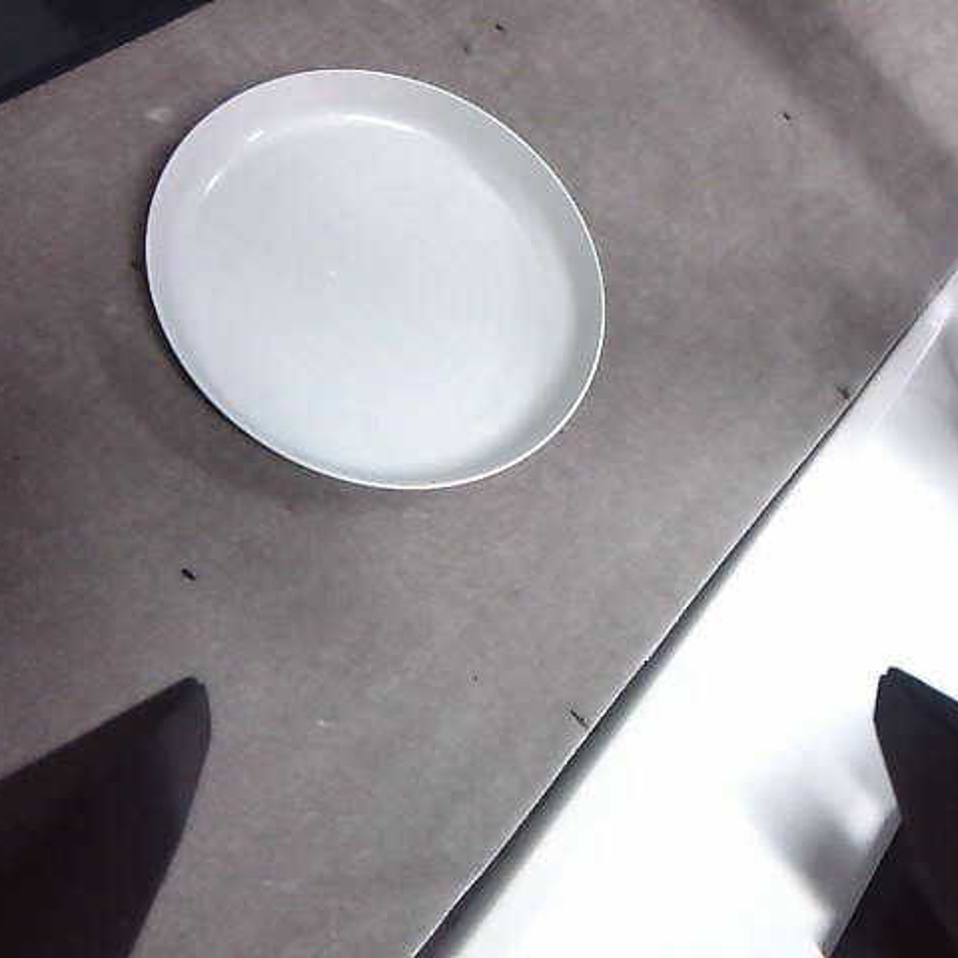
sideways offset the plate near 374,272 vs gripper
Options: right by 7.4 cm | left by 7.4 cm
left by 7.4 cm
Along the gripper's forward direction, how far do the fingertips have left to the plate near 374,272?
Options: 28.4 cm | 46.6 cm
28.4 cm
